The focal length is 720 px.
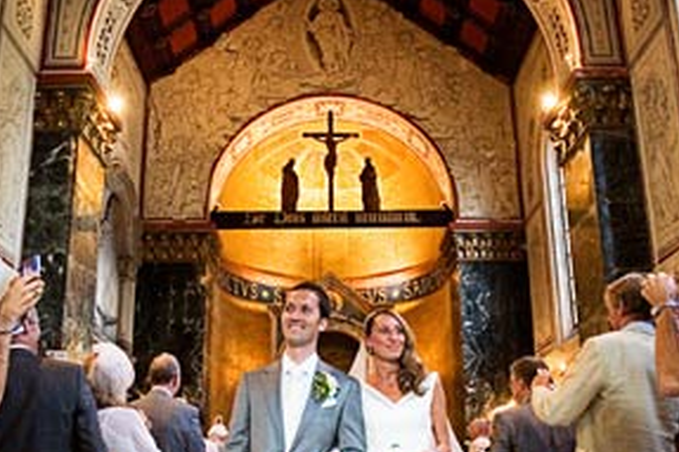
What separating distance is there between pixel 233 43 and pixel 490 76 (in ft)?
15.1

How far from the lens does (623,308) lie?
10.6 ft

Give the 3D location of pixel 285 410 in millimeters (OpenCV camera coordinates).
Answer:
(-218, 734, 2792)

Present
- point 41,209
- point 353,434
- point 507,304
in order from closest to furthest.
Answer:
1. point 353,434
2. point 41,209
3. point 507,304

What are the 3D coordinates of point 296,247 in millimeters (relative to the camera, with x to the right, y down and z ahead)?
(-949, 498, 15631)

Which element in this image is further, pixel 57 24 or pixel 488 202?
pixel 488 202

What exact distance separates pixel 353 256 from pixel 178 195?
4.82 meters

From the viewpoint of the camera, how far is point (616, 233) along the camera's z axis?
7663 mm

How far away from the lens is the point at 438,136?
12.9 meters

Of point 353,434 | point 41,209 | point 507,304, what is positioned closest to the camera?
point 353,434

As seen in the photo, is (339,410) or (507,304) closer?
(339,410)

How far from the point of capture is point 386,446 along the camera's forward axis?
2869mm

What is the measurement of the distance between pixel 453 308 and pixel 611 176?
4.78 m

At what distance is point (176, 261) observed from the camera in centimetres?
1181

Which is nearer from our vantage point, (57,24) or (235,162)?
(57,24)

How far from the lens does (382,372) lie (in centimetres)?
310

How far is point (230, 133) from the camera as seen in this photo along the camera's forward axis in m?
12.8

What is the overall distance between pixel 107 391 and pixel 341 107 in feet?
34.5

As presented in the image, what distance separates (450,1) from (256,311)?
6514 mm

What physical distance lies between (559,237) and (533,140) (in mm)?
2019

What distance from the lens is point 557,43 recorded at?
30.2ft

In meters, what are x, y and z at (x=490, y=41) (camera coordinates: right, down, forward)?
(2.45, -2.98, 12.59)

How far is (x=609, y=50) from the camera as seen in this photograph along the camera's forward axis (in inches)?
335
